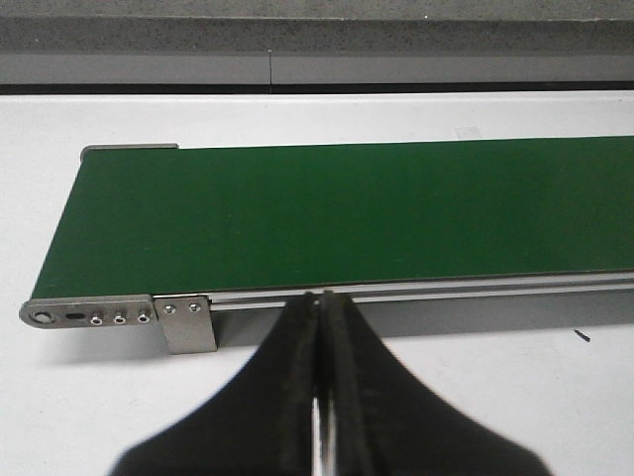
Could you check which is nearer to the camera, the surface at (605, 194) or the surface at (361, 258)?
Comparing how far the surface at (605, 194) and the surface at (361, 258) are from the camera, the nearer is the surface at (361, 258).
how much farther is the surface at (272, 42) compared to the surface at (476, 198)
The surface at (272, 42) is farther from the camera than the surface at (476, 198) by 16.8 centimetres.
camera to the surface at (586, 351) distance pls
The surface at (586, 351) has a depth from the camera of 37.2 centimetres.
Depth estimate for the surface at (561, 410), please.
Seen from the camera, the surface at (561, 410) lies at a depth of 34.0 centimetres.
How far away from the viewer does the surface at (508, 332) sit?
The photo places the surface at (508, 332) at a depth of 38.0 centimetres.
Quick check: how far is the surface at (561, 410) from the surface at (476, 198)?
The distance from the surface at (561, 410) to the surface at (476, 198) is 16.0 centimetres.
